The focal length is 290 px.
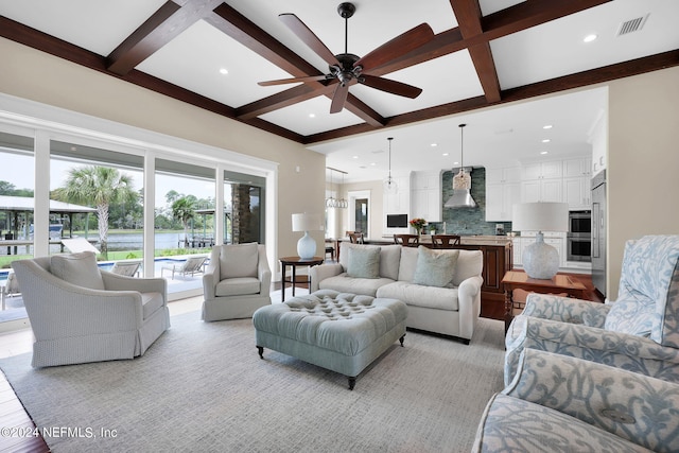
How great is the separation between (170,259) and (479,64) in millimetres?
4652

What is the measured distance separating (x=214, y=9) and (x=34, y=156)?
2534 millimetres

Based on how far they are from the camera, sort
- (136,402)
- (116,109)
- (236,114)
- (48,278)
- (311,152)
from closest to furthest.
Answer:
1. (136,402)
2. (48,278)
3. (116,109)
4. (236,114)
5. (311,152)

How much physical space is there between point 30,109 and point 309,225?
10.2 feet

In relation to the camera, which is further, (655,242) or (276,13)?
(276,13)

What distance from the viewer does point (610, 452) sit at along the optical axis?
80cm

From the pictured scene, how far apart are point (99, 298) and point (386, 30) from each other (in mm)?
3340

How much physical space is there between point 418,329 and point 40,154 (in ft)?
14.3

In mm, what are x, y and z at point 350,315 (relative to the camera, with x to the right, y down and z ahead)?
(87, 700, 2311)

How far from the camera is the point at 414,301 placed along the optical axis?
116 inches

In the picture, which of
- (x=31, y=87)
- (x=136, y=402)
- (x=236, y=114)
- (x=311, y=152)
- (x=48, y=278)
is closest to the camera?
(x=136, y=402)

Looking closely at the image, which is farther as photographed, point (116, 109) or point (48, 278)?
point (116, 109)

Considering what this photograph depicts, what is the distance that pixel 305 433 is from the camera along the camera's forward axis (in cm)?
158

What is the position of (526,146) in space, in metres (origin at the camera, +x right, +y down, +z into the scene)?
(3.84, -1.63, 6.03)

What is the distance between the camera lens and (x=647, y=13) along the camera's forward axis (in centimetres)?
246

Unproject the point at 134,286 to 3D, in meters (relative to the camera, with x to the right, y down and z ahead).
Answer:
(-2.01, 0.59, 2.88)

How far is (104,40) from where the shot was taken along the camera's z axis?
2963 millimetres

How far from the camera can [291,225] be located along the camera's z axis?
585 centimetres

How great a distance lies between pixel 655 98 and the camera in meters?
3.20

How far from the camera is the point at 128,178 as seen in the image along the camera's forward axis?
387 centimetres

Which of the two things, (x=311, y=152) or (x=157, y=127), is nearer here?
(x=157, y=127)

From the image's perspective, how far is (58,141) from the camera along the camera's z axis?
326cm

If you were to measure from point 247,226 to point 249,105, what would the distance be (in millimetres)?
2068
